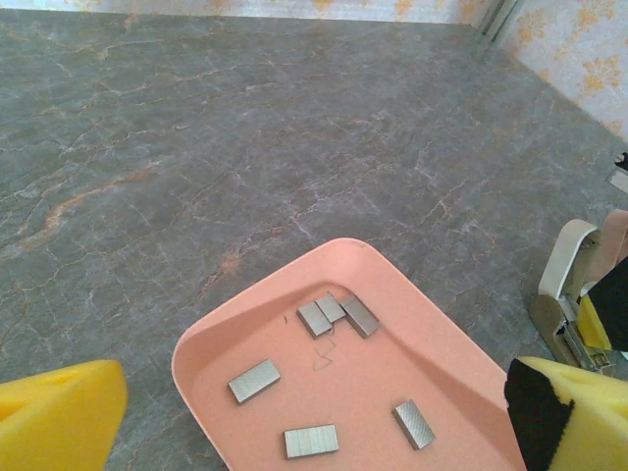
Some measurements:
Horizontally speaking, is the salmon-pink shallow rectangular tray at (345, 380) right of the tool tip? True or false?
true
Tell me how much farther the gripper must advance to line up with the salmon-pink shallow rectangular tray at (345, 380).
About 9.3 centimetres.
